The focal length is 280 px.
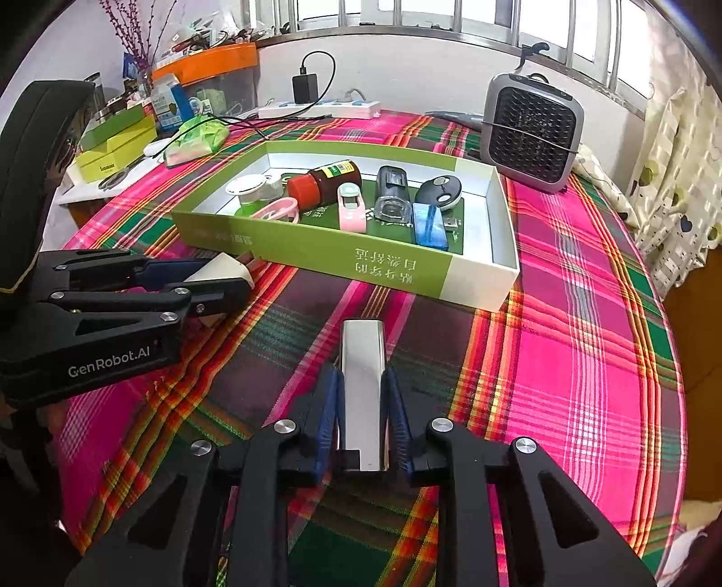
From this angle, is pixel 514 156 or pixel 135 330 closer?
pixel 135 330

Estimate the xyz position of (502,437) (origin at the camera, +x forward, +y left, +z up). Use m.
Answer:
(0.107, -0.067, -0.063)

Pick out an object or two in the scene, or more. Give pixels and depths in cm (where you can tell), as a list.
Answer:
- barred window (406, 17)
- small heater (532, 131): 21.5 cm
- slippery metal bar (363, 389): 10.9 cm

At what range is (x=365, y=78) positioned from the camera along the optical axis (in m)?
0.52

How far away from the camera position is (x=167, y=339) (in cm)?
8.0

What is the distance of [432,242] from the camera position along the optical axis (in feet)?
0.54

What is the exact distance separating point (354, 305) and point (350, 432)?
0.252ft

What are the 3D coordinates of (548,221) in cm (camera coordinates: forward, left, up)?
(22.1, -19.0, 8.3)

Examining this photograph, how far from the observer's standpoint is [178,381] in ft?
0.41

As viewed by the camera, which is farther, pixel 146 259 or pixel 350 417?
pixel 146 259

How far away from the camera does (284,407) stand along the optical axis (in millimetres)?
119

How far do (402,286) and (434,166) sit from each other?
0.14 meters

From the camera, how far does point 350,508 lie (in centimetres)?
9.1

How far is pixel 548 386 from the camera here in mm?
120

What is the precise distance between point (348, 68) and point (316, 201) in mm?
592

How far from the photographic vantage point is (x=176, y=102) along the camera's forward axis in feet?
1.43

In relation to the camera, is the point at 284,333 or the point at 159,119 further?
the point at 159,119

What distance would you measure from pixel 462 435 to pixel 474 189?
9.12 inches
